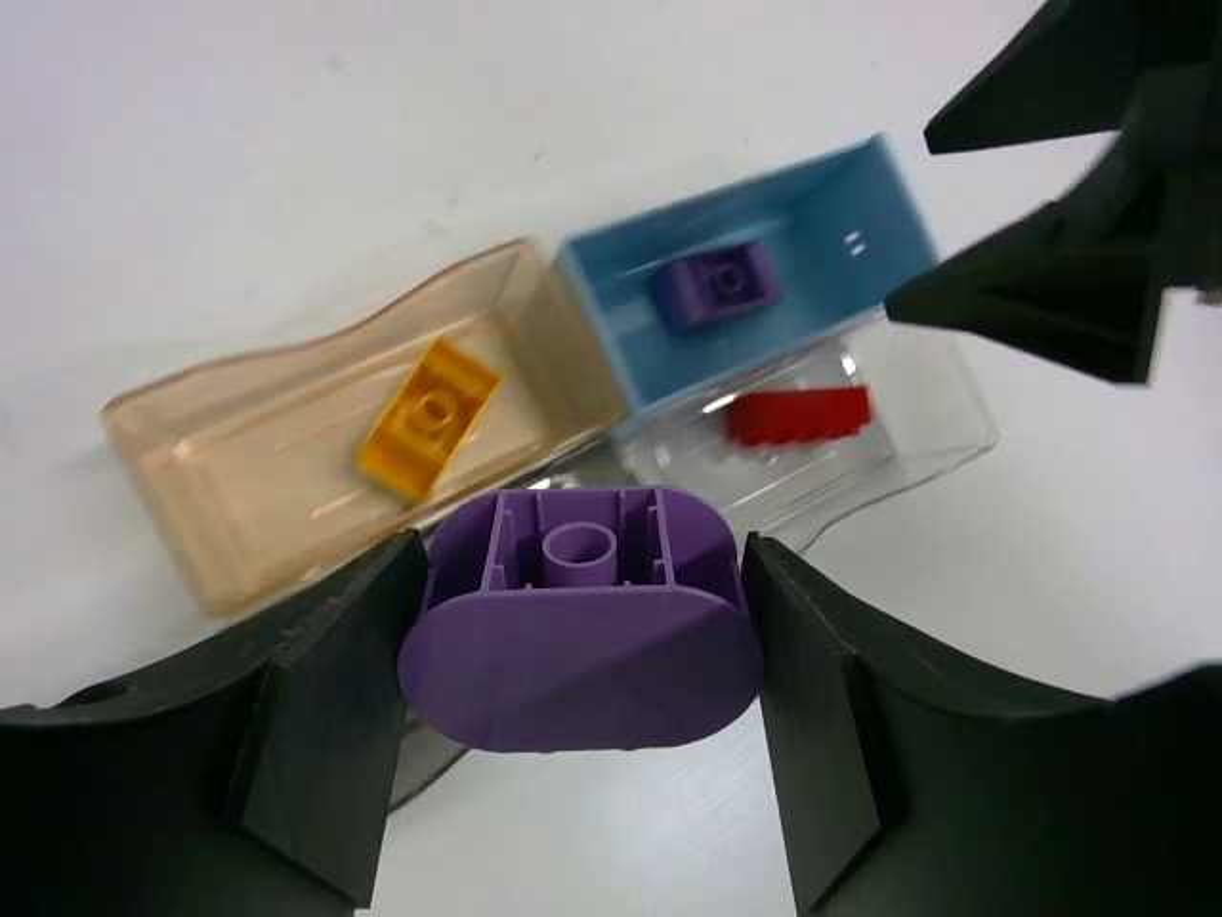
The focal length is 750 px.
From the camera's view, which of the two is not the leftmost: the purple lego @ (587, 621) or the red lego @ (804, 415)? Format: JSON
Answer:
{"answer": "the red lego"}
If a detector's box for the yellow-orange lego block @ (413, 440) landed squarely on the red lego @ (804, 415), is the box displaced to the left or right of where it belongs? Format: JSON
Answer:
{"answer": "right"}
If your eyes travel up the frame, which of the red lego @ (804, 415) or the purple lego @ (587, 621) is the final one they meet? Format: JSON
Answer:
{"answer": "the red lego"}
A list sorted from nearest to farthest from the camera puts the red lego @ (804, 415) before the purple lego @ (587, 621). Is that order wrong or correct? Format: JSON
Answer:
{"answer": "wrong"}
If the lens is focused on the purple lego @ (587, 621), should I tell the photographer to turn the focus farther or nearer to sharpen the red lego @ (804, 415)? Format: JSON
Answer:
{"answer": "farther"}
